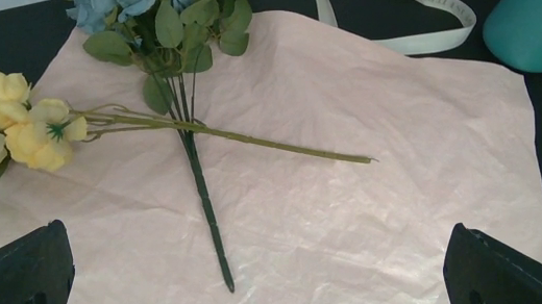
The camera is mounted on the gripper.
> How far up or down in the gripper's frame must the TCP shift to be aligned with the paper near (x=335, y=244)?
200 mm down
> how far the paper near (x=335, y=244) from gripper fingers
about 298 mm
